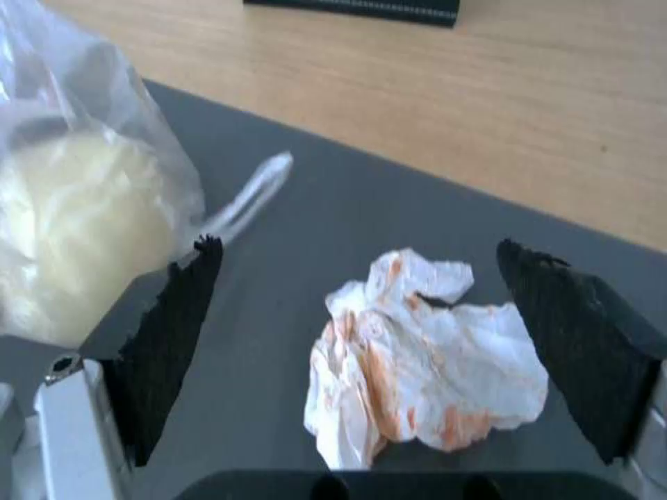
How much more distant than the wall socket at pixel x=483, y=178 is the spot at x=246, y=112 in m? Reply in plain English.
I don't see the wall socket anywhere in the frame.
